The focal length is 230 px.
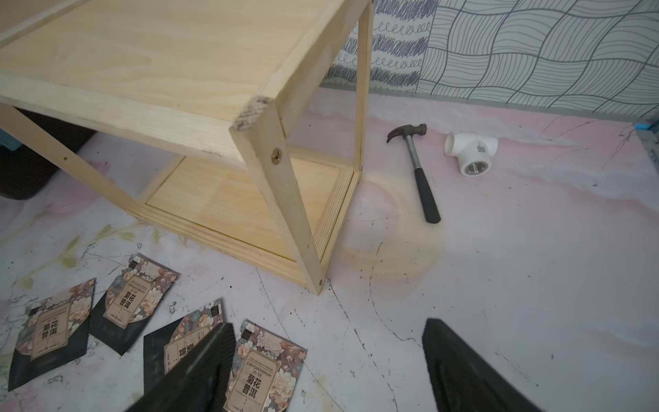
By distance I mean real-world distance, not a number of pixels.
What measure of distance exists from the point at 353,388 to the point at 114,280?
32.1 centimetres

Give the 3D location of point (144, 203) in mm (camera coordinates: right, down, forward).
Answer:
(-273, 2, 346)

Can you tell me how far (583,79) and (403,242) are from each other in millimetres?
406

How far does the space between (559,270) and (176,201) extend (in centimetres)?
50.2

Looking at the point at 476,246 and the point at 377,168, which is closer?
the point at 476,246

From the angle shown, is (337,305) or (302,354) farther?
(337,305)

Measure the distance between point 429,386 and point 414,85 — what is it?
0.46 metres

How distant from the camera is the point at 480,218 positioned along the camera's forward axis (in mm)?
304

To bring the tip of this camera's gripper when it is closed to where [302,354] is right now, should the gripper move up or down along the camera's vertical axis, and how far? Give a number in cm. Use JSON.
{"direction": "down", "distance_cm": 9.9}

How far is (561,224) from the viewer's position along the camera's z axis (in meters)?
0.29

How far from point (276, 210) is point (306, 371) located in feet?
0.64

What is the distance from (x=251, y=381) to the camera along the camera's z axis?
0.762ft

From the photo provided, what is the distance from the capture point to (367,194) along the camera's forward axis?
338mm

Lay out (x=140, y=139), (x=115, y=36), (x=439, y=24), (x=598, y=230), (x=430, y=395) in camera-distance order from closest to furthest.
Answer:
(x=140, y=139) < (x=115, y=36) < (x=430, y=395) < (x=598, y=230) < (x=439, y=24)

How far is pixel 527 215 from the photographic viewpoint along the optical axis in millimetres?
300

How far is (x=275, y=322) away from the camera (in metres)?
0.26

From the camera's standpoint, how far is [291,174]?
117 millimetres

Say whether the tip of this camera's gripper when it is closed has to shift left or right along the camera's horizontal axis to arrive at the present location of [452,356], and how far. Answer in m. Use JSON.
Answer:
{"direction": "right", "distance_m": 0.040}

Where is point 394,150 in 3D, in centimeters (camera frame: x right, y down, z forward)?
(11.1, -7.7, 37.5)

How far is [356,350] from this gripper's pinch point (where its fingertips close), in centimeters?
17.5

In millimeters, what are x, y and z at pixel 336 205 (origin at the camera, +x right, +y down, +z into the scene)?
(13, 5, 308)

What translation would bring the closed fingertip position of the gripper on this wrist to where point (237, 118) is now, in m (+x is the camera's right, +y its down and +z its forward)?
(-0.033, -0.079, -0.010)

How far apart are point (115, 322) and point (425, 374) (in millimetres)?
352

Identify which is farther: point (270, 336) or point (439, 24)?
point (439, 24)

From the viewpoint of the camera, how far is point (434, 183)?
1.107 ft

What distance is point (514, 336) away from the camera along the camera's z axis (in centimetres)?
23.5

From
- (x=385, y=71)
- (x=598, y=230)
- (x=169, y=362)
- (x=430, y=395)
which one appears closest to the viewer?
(x=430, y=395)
